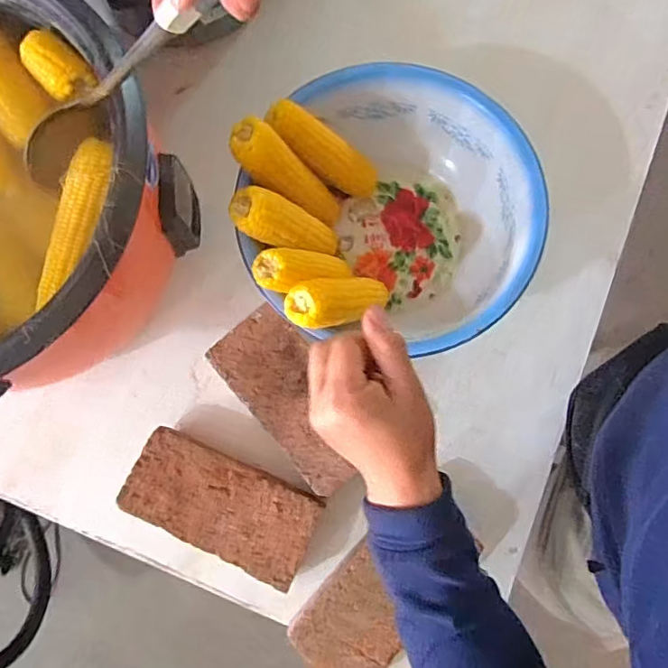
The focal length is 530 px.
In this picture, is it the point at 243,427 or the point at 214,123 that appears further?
the point at 214,123

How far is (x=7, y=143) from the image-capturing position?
52.4cm

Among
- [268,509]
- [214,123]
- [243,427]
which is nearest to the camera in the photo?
[268,509]

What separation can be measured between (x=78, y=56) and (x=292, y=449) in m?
0.463

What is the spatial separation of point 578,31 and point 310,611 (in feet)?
2.852

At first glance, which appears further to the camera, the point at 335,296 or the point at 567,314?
the point at 567,314

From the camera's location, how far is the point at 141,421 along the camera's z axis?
0.674m

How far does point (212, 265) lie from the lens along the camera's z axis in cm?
68.7

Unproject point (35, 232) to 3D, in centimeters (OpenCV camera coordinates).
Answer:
(-29.5, -10.0, 52.4)

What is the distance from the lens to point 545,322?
68.7 cm

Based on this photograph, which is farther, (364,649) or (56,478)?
(56,478)

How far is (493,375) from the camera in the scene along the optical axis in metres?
0.673

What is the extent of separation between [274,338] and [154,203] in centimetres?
20.0

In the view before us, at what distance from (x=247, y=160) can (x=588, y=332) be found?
47.7 cm

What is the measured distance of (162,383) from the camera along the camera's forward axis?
2.230 feet

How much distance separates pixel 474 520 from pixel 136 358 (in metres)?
0.463

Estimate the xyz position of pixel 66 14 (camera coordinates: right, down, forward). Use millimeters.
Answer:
(-248, -295, 491)

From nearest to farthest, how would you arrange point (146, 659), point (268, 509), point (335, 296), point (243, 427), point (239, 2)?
point (239, 2), point (335, 296), point (268, 509), point (243, 427), point (146, 659)

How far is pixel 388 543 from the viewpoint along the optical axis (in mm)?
372

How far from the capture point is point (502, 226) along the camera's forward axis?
0.655 metres

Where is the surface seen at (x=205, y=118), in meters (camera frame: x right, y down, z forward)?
(-0.181, -0.303, 0.747)

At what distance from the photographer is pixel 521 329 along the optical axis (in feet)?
2.236

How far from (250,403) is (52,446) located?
10.13 inches
